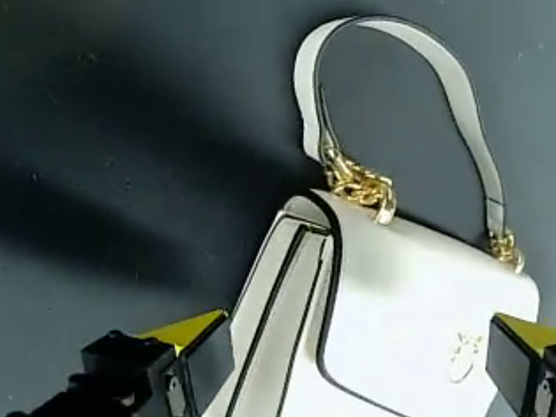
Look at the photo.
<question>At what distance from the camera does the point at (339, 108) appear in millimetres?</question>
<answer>~159 millimeters</answer>
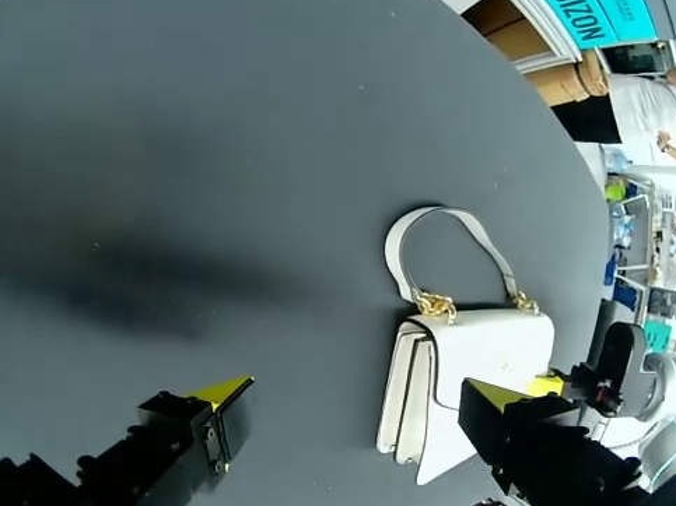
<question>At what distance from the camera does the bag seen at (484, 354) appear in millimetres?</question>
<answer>~206 millimeters</answer>
